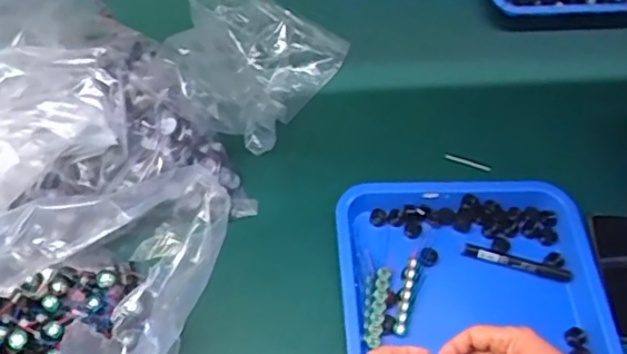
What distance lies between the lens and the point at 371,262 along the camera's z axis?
0.751 m

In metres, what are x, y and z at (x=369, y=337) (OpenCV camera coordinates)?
(0.062, 0.178, 0.705)

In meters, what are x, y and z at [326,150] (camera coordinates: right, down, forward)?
(0.017, -0.036, 0.871)

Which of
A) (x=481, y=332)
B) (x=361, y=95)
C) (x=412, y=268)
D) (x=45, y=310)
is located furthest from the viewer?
(x=361, y=95)

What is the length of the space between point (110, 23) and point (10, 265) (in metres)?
0.355

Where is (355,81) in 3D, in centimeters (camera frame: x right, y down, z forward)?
(5.8, -13.2, 88.4)

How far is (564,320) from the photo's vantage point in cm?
74.4

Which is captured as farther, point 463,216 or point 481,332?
point 463,216

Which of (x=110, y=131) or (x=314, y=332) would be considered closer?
(x=110, y=131)

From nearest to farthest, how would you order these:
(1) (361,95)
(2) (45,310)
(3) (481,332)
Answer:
1. (3) (481,332)
2. (2) (45,310)
3. (1) (361,95)

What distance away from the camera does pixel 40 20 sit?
29.72 inches

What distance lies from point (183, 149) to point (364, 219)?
236mm

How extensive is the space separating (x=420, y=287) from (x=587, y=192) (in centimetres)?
27.5

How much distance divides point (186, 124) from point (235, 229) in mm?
143

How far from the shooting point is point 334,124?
34.50 inches

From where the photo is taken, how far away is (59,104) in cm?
63.2

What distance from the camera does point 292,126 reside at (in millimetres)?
848

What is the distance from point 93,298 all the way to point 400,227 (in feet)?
1.215

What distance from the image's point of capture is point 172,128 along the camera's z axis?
2.391ft

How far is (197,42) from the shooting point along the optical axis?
0.817m

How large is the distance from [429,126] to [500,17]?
0.724ft

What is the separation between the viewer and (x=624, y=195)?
82.9 centimetres

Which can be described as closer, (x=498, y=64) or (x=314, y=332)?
(x=314, y=332)
